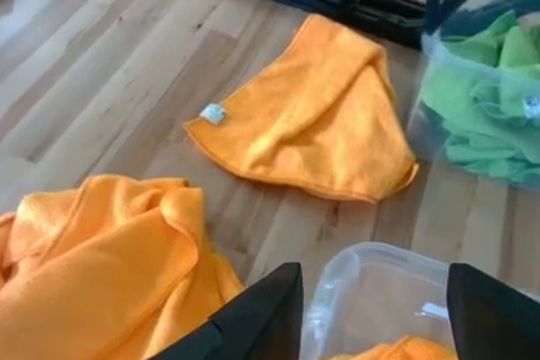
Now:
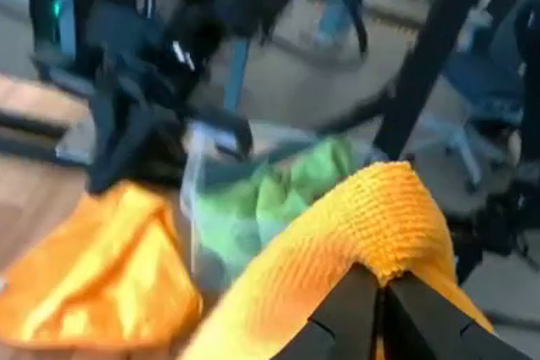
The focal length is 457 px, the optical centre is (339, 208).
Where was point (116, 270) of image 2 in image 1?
[328, 116]
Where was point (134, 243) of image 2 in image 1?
[346, 91]
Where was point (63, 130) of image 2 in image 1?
out of view
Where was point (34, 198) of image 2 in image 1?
[248, 31]
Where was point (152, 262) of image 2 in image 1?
[365, 113]
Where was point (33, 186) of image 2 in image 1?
[246, 17]
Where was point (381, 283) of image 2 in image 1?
on the gripper
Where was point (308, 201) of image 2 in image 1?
out of view
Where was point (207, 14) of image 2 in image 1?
out of view
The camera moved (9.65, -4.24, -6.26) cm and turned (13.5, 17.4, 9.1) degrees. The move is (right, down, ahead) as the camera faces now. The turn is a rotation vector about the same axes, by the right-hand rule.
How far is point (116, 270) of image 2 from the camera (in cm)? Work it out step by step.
Match in image 1: (328, 116)
Lens distortion: small
Corrected for the turn = (328, 116) rotated by (-13.5, -17.4, -9.1) degrees = (179, 238)
Parallax in x = 179 - 116 = 63 px
Pixels from centre = 179 - 339 = -160 px
Depth = (focal length × move right - pixels from centre × move ahead) / parallax = (457 × 9.65 - (-160) × (-6.26)) / 63 = (4410.05 - 1001.6) / 63 = 3408.45 / 63 = 54.1 cm
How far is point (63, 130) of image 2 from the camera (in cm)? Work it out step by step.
Match in image 1: out of view, so can't triangulate
Depth ≈ 67.6 cm
